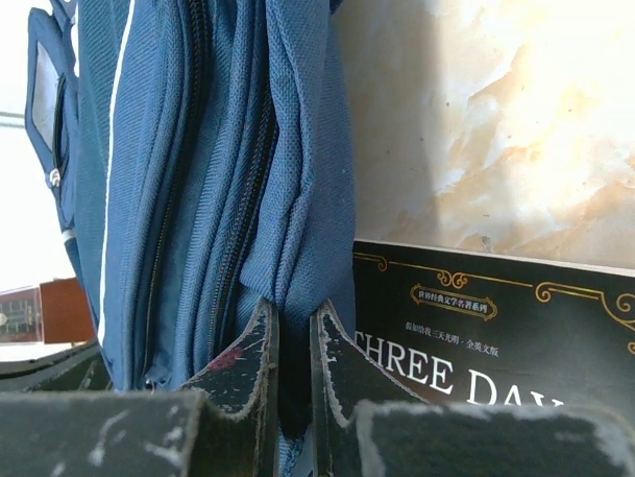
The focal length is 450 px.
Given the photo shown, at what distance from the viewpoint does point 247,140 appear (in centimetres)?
13.2

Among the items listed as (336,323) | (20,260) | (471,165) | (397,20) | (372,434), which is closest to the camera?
(372,434)

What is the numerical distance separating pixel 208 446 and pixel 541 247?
0.15m

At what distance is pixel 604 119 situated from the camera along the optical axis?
14.2 cm

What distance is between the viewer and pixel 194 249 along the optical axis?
0.15 meters

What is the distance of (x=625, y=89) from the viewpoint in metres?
0.14

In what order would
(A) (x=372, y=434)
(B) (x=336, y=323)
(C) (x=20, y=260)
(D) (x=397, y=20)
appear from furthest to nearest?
(C) (x=20, y=260)
(D) (x=397, y=20)
(B) (x=336, y=323)
(A) (x=372, y=434)

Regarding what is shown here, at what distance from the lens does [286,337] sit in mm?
104

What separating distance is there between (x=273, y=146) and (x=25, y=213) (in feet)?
2.83

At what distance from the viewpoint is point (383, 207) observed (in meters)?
0.21

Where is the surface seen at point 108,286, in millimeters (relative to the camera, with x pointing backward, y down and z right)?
(-188, 20, -88)

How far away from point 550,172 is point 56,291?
602 mm

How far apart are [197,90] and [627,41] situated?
131 millimetres

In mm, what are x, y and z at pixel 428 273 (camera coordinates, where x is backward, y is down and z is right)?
(-187, 15, 46)

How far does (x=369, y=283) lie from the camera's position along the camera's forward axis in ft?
0.71

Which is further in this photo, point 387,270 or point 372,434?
point 387,270

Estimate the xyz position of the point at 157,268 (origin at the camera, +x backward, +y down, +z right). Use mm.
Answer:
(-160, 11, -57)

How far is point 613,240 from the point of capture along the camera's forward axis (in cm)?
14.1

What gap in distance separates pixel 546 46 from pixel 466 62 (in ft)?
0.10

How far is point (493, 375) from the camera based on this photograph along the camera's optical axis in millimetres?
162

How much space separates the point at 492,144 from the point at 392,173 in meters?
0.05

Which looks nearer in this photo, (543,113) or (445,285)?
(543,113)

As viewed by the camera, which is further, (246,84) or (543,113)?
(543,113)
